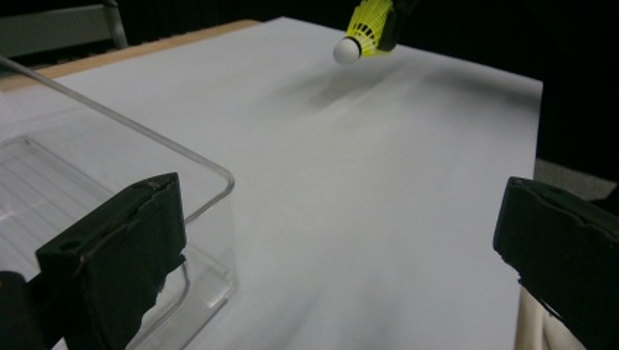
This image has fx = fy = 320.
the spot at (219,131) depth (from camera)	0.309 meters
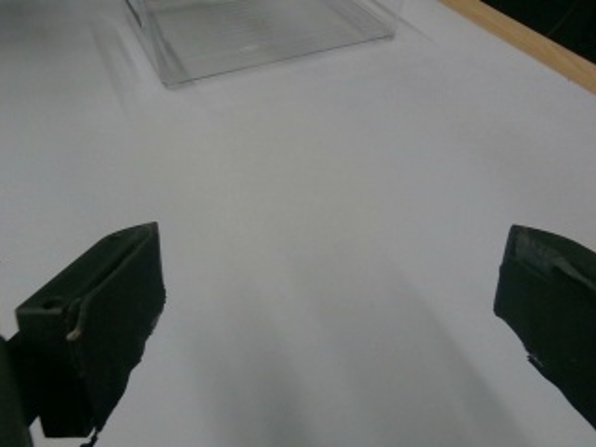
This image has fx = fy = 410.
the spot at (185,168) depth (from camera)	0.293 meters
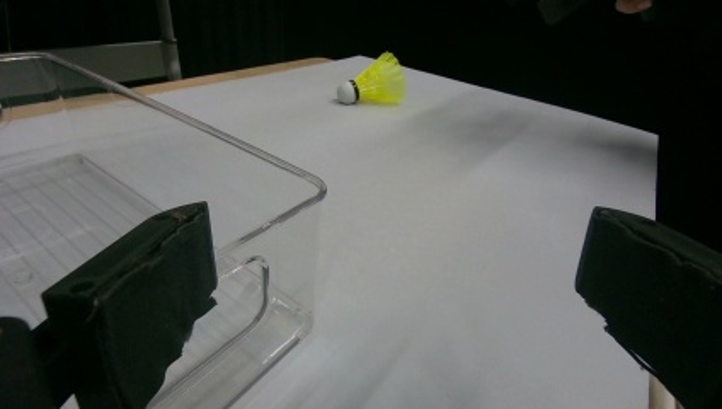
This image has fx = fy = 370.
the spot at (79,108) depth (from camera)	0.257 meters
